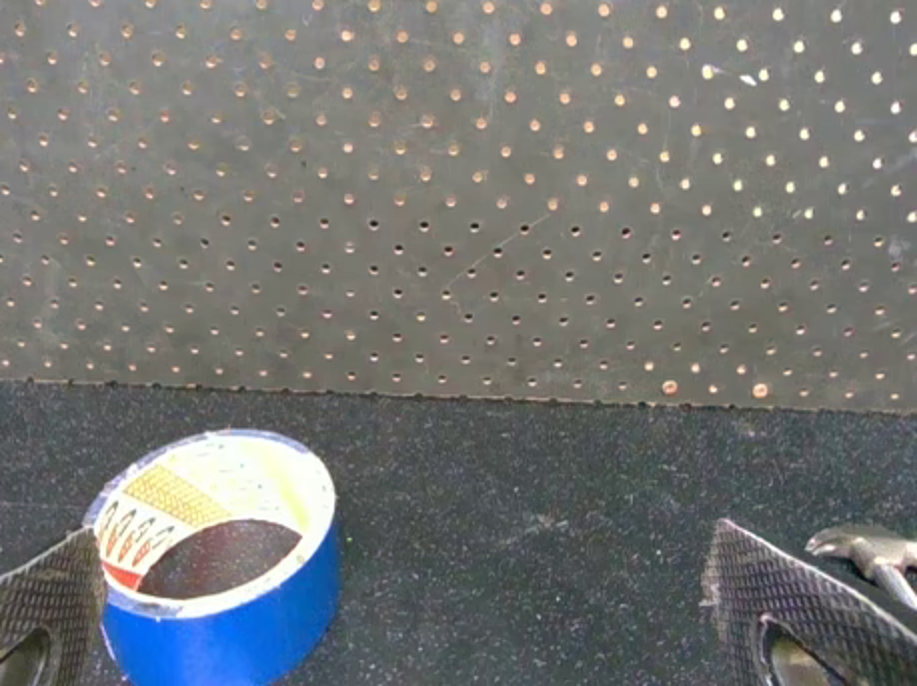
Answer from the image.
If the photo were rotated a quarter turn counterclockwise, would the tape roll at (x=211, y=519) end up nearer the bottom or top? bottom
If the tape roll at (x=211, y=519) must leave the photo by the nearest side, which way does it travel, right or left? left
